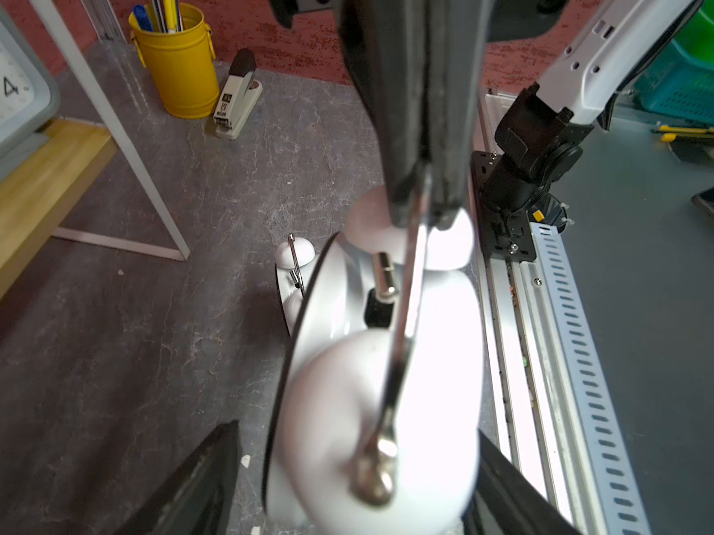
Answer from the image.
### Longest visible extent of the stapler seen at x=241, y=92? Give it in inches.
5.8 in.

